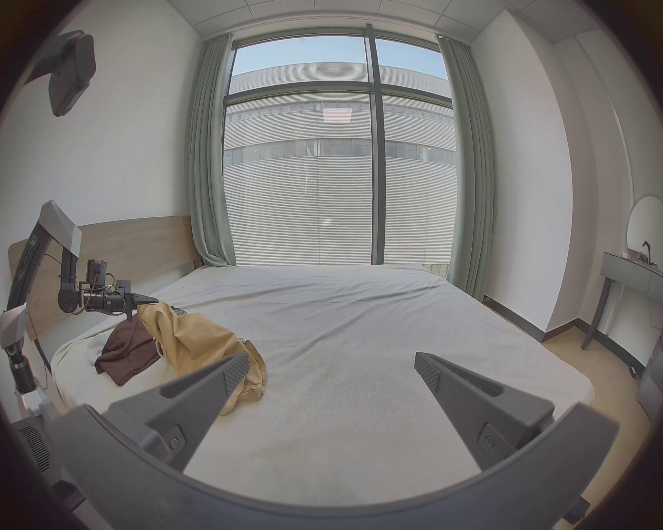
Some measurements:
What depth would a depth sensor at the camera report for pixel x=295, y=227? about 156.3 centimeters
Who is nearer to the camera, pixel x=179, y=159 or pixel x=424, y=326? pixel x=424, y=326
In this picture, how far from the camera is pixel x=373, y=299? about 85.1 centimeters
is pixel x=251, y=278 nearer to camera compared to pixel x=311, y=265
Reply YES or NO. YES
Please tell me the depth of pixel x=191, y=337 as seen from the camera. about 36.3 centimeters
